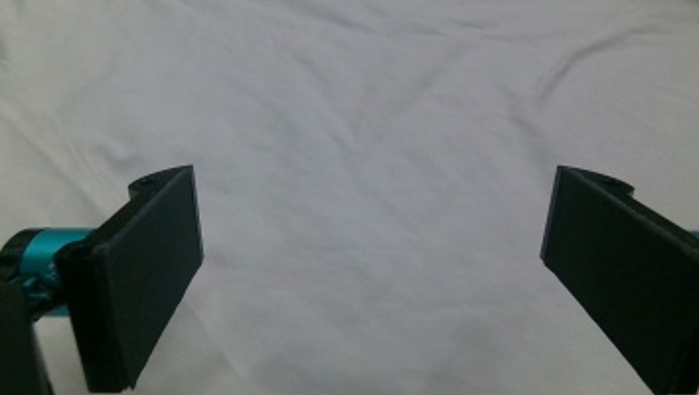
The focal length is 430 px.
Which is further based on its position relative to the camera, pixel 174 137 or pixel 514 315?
pixel 174 137

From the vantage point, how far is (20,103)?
7.75 inches

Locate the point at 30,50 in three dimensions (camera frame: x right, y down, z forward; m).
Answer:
(-0.176, -0.081, 0.225)

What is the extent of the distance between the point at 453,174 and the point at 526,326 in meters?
0.07

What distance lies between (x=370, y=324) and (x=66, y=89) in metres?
0.19

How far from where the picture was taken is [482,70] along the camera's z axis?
257mm

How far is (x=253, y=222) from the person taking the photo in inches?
6.57

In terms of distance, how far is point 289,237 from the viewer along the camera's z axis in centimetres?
16.4

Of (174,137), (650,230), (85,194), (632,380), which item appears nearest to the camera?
(650,230)

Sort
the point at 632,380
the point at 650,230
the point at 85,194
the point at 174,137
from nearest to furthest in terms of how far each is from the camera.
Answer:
1. the point at 650,230
2. the point at 632,380
3. the point at 85,194
4. the point at 174,137

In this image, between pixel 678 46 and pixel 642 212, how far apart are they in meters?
0.30

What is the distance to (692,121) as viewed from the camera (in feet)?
0.80

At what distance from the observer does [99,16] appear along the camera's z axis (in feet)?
0.84

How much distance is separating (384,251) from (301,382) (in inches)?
2.20

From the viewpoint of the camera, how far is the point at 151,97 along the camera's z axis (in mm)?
209

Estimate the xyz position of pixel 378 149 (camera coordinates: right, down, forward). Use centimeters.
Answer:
(1.3, -2.3, 20.2)

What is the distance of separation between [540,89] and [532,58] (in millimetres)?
36

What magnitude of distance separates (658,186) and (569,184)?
0.479 feet

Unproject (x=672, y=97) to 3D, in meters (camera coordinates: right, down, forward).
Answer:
(0.192, -0.059, 0.258)

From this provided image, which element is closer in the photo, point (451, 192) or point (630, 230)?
point (630, 230)

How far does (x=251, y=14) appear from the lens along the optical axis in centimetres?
27.3

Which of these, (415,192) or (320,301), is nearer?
(320,301)

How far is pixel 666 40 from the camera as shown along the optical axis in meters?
0.31
